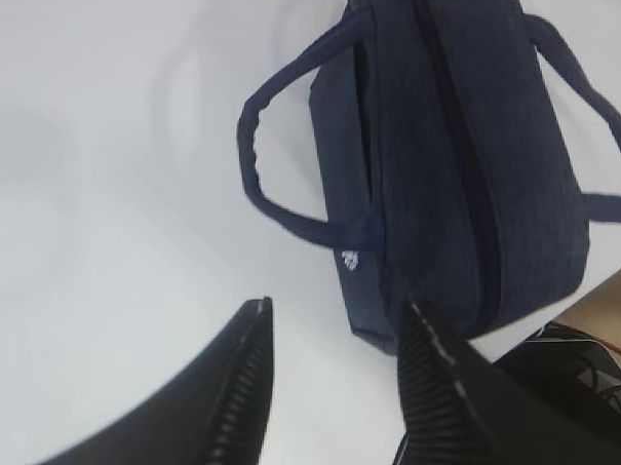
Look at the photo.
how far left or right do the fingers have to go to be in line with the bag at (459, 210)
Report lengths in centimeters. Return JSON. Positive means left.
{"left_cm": -5.6}
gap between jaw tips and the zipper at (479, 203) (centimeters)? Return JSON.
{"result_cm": 12.9}
